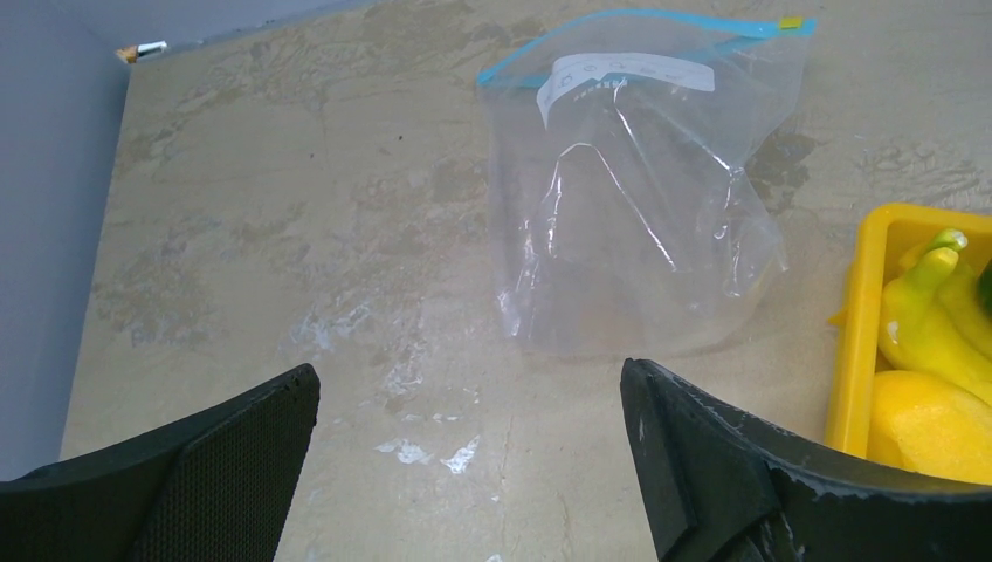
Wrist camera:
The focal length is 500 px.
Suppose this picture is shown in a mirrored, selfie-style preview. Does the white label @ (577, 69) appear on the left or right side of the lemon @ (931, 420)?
right

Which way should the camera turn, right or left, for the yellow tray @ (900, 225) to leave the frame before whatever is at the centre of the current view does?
left

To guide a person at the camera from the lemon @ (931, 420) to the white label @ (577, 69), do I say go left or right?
left

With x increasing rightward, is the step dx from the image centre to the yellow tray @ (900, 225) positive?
yes

